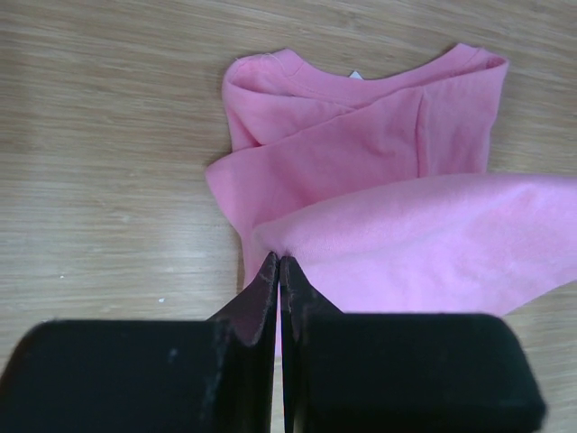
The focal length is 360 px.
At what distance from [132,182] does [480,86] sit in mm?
292

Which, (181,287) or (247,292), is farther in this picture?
(181,287)

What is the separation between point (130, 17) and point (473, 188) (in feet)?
0.732

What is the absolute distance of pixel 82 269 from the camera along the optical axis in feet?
0.830

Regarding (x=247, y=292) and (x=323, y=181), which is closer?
(x=247, y=292)

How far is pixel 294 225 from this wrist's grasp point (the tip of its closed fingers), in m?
0.016

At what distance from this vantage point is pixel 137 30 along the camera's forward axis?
0.220 metres

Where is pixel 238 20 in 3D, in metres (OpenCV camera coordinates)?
(-0.034, -0.133, 0.236)

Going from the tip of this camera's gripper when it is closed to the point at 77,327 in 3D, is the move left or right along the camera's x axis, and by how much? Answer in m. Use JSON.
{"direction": "left", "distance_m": 0.017}

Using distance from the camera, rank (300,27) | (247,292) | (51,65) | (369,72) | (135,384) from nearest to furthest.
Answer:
(135,384), (247,292), (51,65), (300,27), (369,72)

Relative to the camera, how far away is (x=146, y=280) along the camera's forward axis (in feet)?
0.884

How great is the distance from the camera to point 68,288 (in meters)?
0.254

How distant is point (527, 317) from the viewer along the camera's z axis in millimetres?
422

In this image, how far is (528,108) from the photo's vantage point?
33.0 centimetres

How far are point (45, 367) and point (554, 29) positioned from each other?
0.424 metres

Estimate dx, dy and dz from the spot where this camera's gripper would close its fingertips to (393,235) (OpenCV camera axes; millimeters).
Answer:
(51, -10, 13)

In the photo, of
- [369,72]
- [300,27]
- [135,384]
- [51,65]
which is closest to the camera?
[135,384]

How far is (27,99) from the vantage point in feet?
0.702

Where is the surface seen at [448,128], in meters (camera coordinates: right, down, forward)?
(0.138, -0.078, 0.305)

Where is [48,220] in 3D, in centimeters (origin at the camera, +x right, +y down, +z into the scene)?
(-16.3, 0.1, 23.7)

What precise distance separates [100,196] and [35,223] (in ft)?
0.148

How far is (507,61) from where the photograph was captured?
0.302m

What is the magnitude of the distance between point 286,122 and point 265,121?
0.016 meters

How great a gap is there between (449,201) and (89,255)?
0.237 meters

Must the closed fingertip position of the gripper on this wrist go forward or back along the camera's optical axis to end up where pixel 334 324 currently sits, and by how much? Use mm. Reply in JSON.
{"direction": "back", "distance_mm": 115}

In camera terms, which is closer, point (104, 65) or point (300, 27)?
point (104, 65)

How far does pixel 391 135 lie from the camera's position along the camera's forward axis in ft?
0.951
